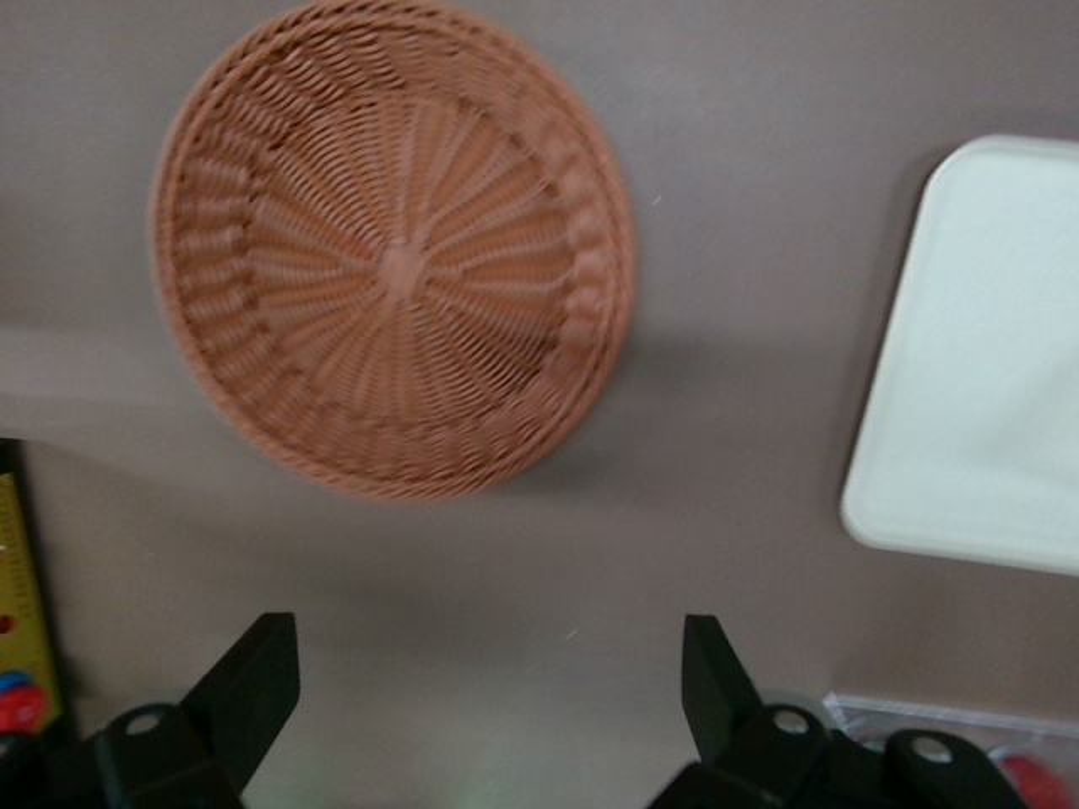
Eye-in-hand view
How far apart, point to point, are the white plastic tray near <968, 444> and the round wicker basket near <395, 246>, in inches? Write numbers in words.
Sixteen inches

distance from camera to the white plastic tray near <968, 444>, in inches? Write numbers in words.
Seventeen inches

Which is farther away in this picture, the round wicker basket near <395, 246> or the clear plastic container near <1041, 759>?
The clear plastic container

